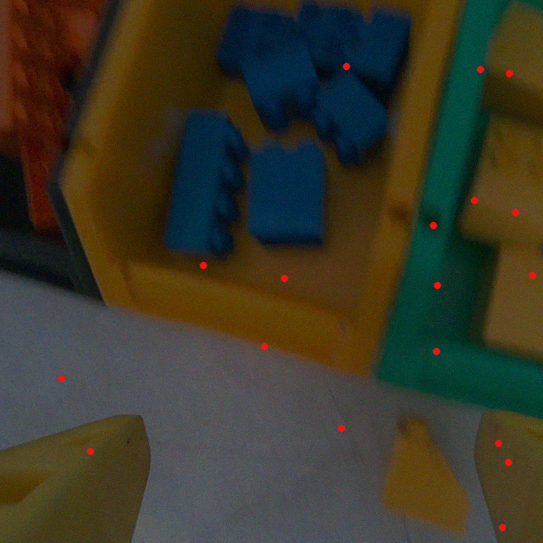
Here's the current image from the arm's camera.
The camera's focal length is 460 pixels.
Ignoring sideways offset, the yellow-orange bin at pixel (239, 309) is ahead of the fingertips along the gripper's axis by 3 inches.
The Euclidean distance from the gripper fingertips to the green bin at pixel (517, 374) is 4 inches.
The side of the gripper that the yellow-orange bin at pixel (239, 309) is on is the left.
